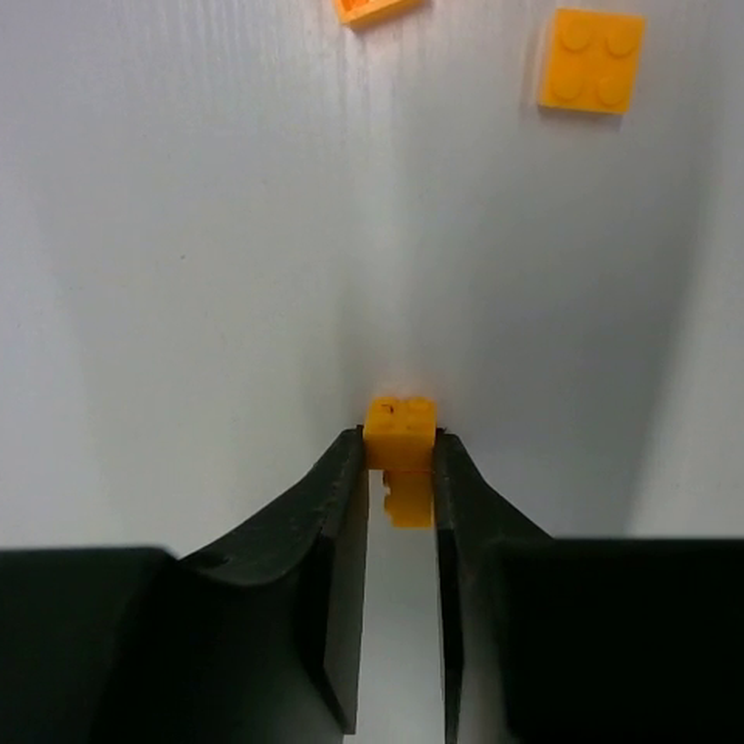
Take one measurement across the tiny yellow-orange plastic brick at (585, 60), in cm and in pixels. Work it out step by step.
Physical span ≈ 1.6 cm
Opposite edges: (546, 54), (637, 68)
Span in the image = √((637 - 546)² + (68 - 54)²) = 92 px
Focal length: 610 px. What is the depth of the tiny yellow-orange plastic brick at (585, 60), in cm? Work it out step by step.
Depth = focal length · physical span / span in the image = 610 · 1.6 / 92 = 10.6 cm
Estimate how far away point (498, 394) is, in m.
0.14
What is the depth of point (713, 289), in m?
0.13
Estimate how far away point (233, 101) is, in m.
0.12
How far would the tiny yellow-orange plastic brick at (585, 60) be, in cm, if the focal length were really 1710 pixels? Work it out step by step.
Depth = focal length · physical span / span in the image = 1710 · 1.6 / 92 = 29.7 cm
